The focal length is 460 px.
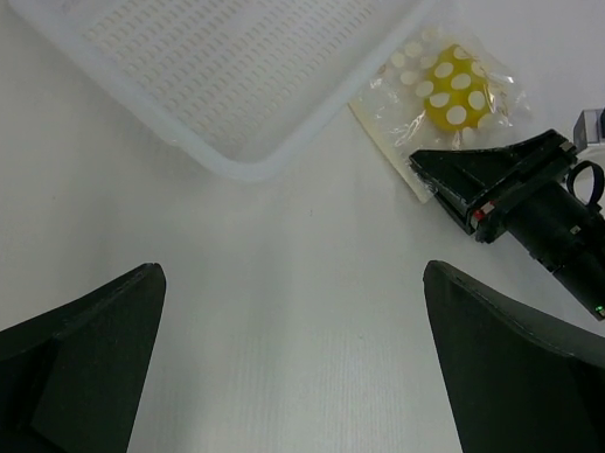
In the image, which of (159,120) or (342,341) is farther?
(342,341)

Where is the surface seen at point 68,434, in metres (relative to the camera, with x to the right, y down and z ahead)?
(-0.046, 0.041, 0.089)

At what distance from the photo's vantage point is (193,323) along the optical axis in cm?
36.2

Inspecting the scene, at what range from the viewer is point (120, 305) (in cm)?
11.4

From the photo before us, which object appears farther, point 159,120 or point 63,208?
point 63,208

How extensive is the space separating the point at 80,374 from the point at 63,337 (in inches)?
0.44

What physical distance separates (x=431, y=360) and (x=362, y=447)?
0.096 m

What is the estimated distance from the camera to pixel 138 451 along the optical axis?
331 mm

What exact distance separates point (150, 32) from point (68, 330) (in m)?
0.385

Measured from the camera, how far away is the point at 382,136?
45.2cm

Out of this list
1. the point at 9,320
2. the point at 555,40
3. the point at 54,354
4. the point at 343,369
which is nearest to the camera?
the point at 54,354

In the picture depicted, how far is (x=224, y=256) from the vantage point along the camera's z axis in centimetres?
38.1

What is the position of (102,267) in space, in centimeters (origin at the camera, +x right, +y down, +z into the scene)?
(-15.7, 3.2, 35.3)

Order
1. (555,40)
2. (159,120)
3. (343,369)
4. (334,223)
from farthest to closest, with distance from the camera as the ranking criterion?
1. (555,40)
2. (334,223)
3. (343,369)
4. (159,120)

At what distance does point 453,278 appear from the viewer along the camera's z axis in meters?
0.127

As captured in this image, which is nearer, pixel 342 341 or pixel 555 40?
pixel 342 341

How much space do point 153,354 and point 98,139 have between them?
182mm

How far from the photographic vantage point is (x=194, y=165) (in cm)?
39.2

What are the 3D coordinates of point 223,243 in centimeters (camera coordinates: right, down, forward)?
(-6.7, 1.4, 38.3)

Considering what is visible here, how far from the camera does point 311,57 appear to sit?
44.7cm

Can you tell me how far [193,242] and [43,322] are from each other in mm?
285

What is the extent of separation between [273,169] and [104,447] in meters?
0.218

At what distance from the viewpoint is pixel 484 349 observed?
105 mm
